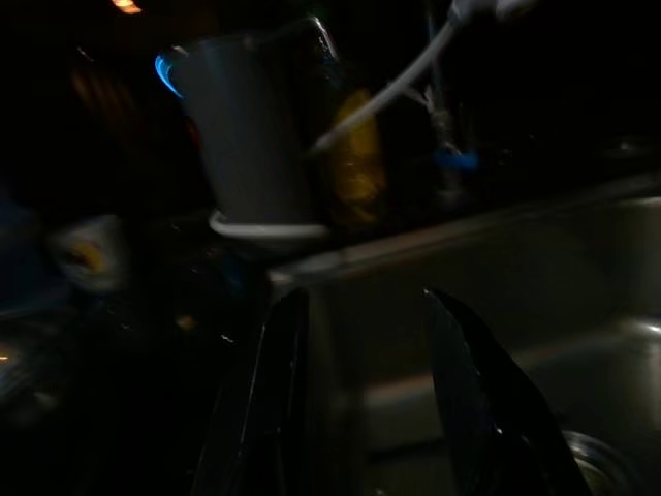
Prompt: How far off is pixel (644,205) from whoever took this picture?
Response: Pixel (644,205) sits about 48.0cm away.

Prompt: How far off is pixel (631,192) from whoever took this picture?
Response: Pixel (631,192) sits about 49.8cm away.

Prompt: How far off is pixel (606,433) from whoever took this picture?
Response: Pixel (606,433) sits about 45.0cm away.

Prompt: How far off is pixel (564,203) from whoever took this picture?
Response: Pixel (564,203) sits about 50.4cm away.

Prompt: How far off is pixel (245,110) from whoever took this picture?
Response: Pixel (245,110) sits about 44.8cm away.

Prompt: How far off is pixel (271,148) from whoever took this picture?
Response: Pixel (271,148) sits about 46.5cm away.

